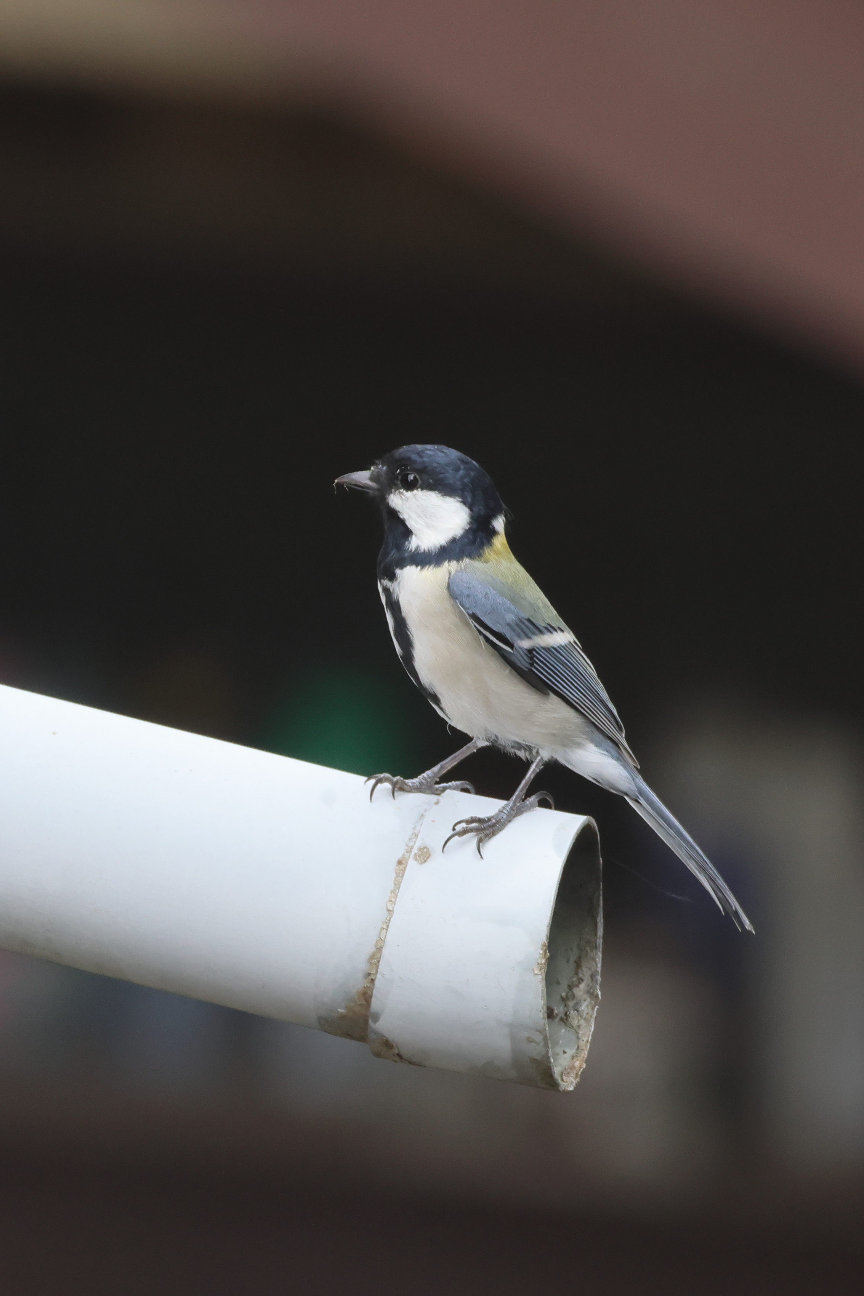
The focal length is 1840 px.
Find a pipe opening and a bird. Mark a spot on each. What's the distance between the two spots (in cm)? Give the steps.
Pipe opening: at (574, 956), depth ≈ 35.2 cm
Bird: at (497, 651), depth ≈ 47.3 cm
Difference in the image plane ≈ 5.9 cm
Depth difference = 47.3 − 35.2 = 12.1 cm
Straight-line distance = √(difference in the image plane² + depth difference²) = √(5.9² + 12.1²) = 13.5 cm
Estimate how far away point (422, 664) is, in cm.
44.9
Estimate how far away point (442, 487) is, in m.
0.436
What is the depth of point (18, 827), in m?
0.342
